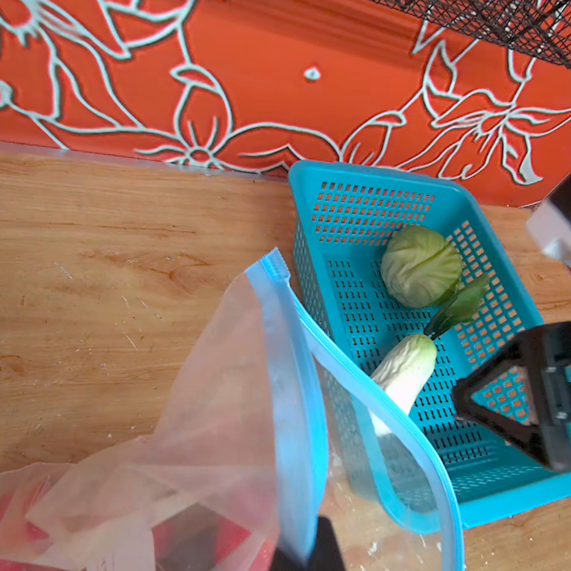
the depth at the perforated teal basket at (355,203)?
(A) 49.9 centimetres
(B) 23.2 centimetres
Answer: A
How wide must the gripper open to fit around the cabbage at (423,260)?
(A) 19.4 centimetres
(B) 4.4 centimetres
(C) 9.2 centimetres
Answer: C
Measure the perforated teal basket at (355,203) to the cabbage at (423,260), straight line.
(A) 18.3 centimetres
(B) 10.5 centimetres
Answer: B
